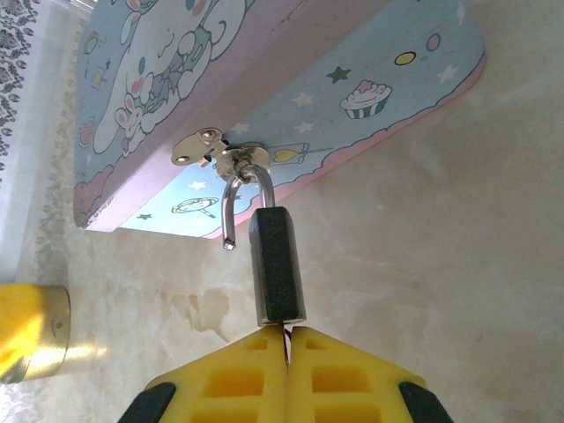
Input: How far away does the padlock located at 275,265 sit from the point where this was shot? In millimetres, please. Format: JSON
Output: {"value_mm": 89}
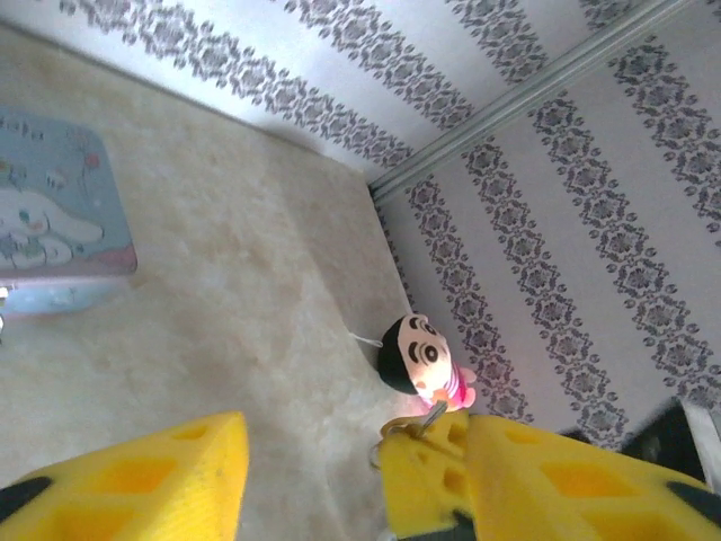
Input: How far away does the spot at 217,112 sit from the point where this was shot? In millimetres, please. Format: JSON
Output: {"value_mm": 602}
